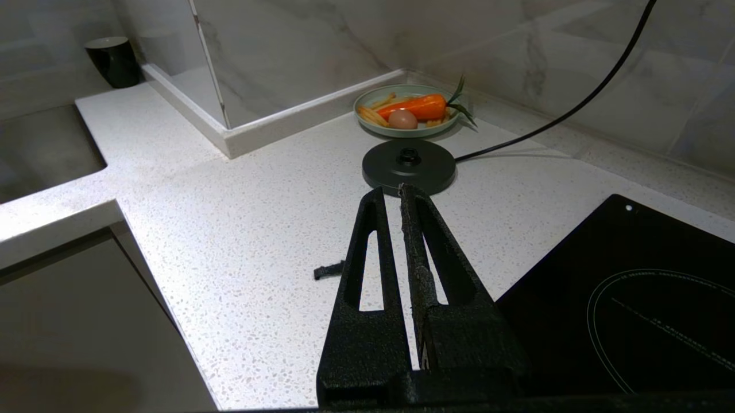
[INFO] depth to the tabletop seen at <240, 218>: 48.1 centimetres
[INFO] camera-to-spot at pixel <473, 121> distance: 63.3 centimetres
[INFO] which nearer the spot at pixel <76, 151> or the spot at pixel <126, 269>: the spot at pixel <126, 269>
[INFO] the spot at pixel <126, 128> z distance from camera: 69.0 centimetres
